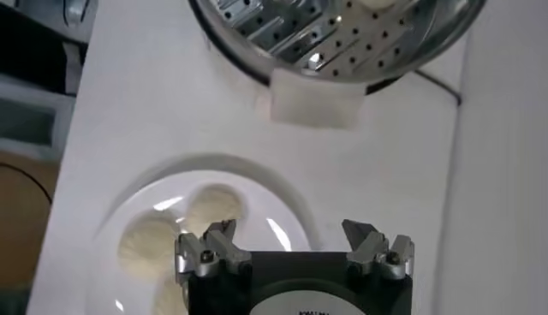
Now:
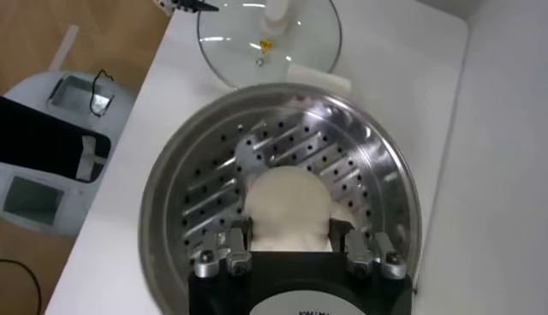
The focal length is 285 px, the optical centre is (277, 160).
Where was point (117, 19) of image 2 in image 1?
out of view
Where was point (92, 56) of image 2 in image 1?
out of view
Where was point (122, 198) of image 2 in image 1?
[124, 25]
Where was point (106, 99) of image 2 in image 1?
[80, 5]
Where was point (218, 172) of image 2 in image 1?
out of view
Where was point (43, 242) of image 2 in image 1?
[46, 179]
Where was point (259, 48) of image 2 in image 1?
out of view
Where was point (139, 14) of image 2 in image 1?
out of view
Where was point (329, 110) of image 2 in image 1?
out of view
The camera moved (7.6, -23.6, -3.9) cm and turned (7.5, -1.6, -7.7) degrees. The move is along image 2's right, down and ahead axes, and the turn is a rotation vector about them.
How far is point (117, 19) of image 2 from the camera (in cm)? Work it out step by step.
Same point in image 1: out of view, so can't triangulate
Depth by eye ≈ 132.0 cm
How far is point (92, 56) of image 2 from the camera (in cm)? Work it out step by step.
Same point in image 1: out of view, so can't triangulate
Depth by eye ≈ 128.1 cm
